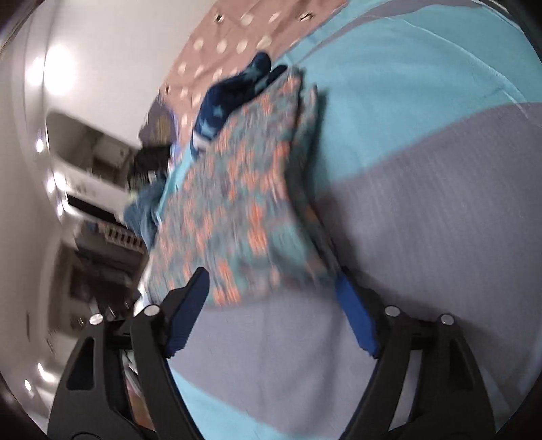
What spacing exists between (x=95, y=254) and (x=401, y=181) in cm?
508.8

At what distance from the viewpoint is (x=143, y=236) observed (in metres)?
1.003

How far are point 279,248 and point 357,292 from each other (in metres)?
0.057

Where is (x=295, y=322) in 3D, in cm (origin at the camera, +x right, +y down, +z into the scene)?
(1.5, 6.6, 11.5)

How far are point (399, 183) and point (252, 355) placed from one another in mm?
151

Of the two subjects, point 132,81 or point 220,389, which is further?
point 132,81

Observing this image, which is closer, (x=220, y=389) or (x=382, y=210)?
(x=382, y=210)

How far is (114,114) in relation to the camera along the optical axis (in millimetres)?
1331

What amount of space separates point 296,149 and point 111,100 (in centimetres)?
198.1

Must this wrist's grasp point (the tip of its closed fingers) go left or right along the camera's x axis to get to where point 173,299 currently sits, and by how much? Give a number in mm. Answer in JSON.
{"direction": "left", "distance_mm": 46}

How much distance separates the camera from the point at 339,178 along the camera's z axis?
0.134 meters

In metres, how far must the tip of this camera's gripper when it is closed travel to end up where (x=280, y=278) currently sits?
0.007

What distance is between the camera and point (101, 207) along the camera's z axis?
108.80 inches

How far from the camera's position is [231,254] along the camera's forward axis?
169mm

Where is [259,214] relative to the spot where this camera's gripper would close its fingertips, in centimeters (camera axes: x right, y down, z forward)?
(-1.0, -3.6, 2.5)

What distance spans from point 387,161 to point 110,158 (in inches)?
178.43

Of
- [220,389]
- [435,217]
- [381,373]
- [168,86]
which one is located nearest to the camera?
[381,373]

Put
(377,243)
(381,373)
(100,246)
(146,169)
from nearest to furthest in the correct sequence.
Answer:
(381,373) < (377,243) < (146,169) < (100,246)

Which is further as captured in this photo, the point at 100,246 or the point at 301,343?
the point at 100,246

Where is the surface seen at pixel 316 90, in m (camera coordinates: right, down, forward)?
(0.046, -0.127, 0.182)

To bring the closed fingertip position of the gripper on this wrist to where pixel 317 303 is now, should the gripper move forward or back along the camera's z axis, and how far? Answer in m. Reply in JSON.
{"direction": "back", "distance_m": 0.019}

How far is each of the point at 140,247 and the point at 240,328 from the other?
468.9cm

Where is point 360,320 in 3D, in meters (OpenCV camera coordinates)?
(0.038, 0.045, 0.074)

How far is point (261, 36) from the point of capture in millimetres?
628

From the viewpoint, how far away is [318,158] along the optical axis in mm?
156

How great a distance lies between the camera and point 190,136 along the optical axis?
991 millimetres

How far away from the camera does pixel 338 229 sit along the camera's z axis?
0.121 metres
